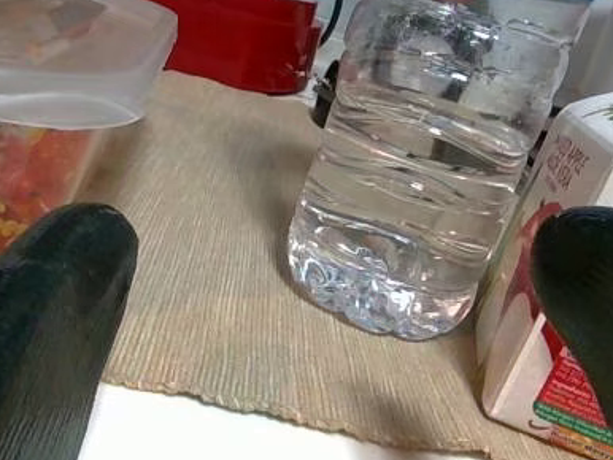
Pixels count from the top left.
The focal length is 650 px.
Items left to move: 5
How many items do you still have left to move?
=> I have 5 items left to move.
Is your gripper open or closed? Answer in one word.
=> Open
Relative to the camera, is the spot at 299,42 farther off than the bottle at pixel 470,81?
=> yes
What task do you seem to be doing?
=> Reaching to grasp a water bottle.
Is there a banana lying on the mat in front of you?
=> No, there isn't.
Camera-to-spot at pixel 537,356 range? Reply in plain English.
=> Roughly 146 millimeters from the viewpoint.
